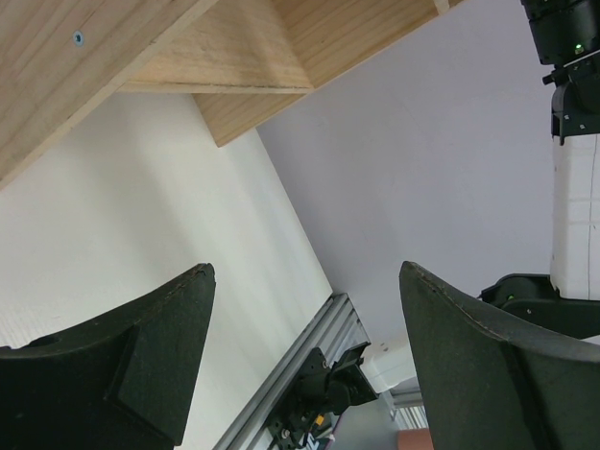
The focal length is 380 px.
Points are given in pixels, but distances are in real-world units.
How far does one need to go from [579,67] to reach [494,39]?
0.34m

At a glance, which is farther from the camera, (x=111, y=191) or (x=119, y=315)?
(x=111, y=191)

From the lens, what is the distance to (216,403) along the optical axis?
19.57 inches

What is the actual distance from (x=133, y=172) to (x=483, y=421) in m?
0.52

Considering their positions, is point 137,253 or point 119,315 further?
point 137,253

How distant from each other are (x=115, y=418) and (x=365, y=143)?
0.76m

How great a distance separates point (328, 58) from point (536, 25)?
10.97 inches

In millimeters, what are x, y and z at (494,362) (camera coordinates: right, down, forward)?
(37, 26, 71)

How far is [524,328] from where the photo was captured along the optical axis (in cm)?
8.1

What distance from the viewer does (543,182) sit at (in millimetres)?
678

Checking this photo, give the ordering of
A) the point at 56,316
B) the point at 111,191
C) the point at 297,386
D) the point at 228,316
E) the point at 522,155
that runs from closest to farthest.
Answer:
the point at 56,316 → the point at 111,191 → the point at 228,316 → the point at 297,386 → the point at 522,155

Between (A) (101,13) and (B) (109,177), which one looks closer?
(A) (101,13)

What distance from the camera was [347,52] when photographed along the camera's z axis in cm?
55.1

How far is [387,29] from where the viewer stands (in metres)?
0.52

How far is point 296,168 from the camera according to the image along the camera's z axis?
86.1 cm

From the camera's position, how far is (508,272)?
75.1cm

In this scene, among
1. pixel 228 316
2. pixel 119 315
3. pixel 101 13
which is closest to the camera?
pixel 119 315

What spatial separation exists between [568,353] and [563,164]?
1.358 feet

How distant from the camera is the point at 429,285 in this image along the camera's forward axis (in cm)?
11.3

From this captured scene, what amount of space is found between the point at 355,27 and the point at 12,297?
1.743 feet

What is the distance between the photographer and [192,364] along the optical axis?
0.399ft

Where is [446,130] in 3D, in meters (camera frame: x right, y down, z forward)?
(0.282, -0.182, 0.714)

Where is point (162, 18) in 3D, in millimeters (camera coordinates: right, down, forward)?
(-83, -125, 225)
